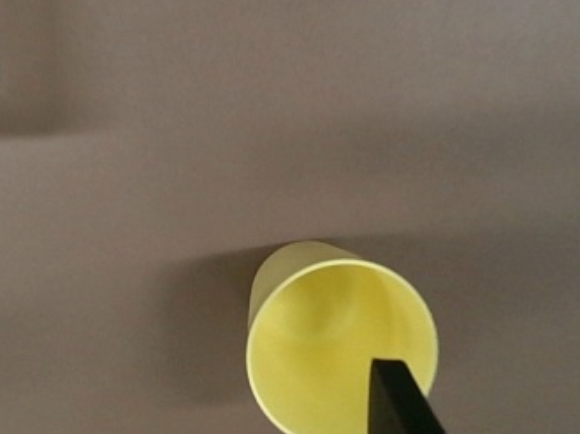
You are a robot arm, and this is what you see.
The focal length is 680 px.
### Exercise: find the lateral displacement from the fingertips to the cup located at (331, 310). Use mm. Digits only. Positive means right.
69

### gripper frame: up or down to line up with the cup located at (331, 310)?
down

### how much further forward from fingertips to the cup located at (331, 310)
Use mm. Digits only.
171

